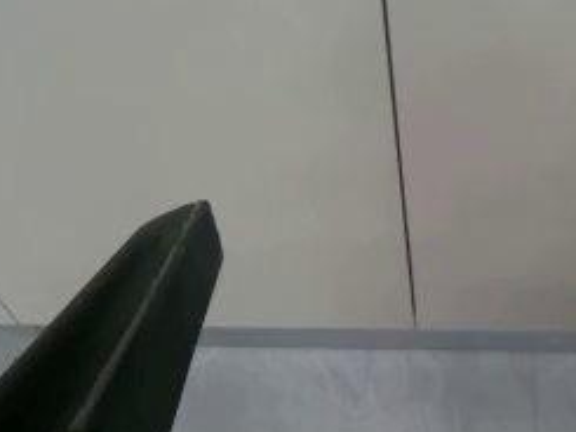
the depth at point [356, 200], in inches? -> Maybe 25.1 in.
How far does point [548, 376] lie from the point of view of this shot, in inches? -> Estimated at 32.6 in.
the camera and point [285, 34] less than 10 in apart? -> No.
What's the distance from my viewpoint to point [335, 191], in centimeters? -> Its depth is about 63.5 cm.
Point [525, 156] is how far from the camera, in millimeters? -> 573 mm.
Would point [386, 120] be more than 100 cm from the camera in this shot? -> No.
